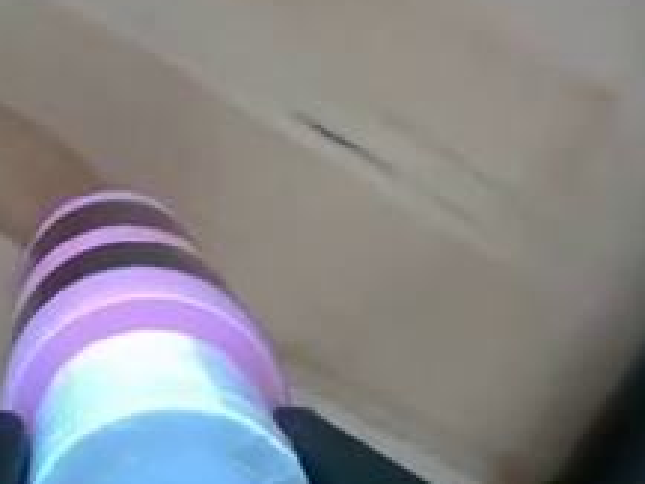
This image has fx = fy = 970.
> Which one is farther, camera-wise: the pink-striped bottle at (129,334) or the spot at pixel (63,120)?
The spot at pixel (63,120) is the more distant one.
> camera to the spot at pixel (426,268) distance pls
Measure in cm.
Depth: 21.2 centimeters.
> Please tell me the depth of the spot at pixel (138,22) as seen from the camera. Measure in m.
0.180 meters, roughly.
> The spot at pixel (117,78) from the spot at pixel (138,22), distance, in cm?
Roughly 1.1 centimeters in a straight line.
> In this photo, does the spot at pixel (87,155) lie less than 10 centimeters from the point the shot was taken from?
no
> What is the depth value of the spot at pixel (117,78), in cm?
The depth is 18.1 centimeters.
